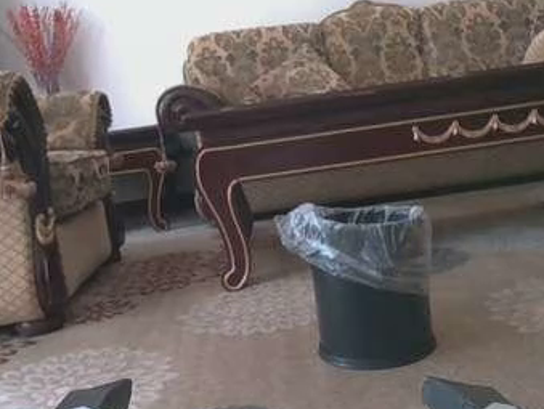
Along the camera's viewing axis, the bin @ (374, 289) is 1.12 meters out.
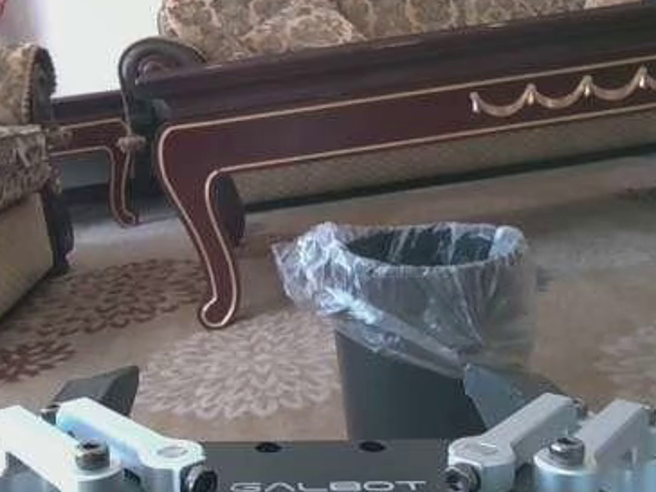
Along the camera's viewing axis, the table @ (500, 72) is 1.37 meters out.
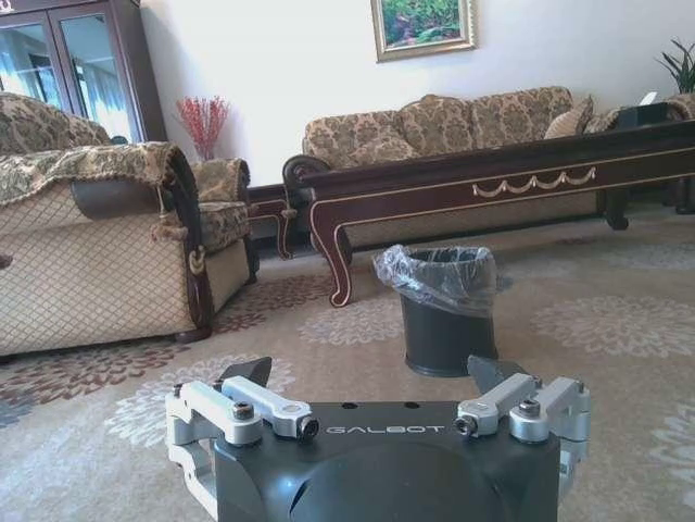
Along the camera's viewing axis, the bin @ (440, 317) is 0.96 meters out.
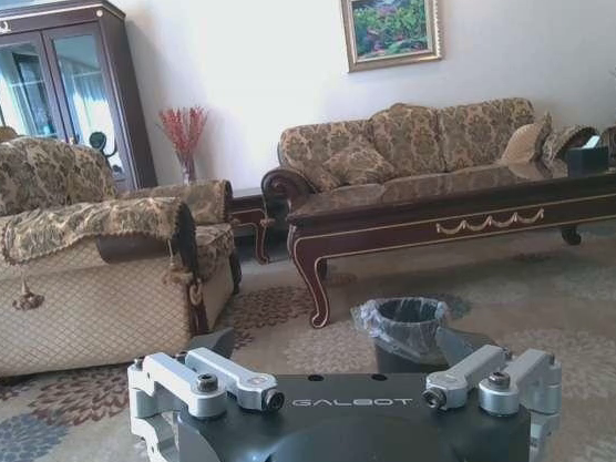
Along the camera's viewing axis, point (320, 88) is 3.75 meters out.
